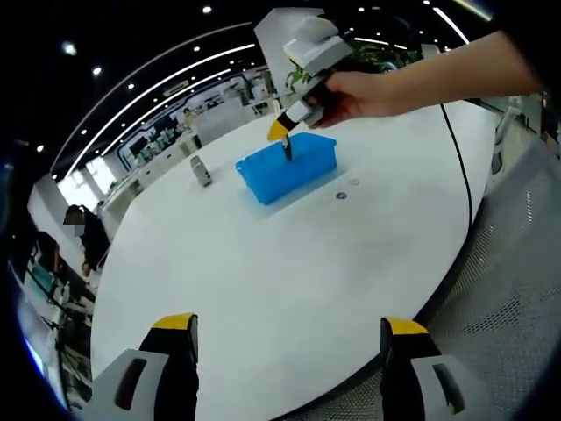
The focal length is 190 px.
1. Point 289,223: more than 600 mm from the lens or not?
no
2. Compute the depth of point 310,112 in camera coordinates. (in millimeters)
196 mm
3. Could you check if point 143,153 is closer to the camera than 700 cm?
yes
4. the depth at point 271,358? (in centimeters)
14.1 cm
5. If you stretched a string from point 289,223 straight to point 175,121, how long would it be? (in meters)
5.758 m
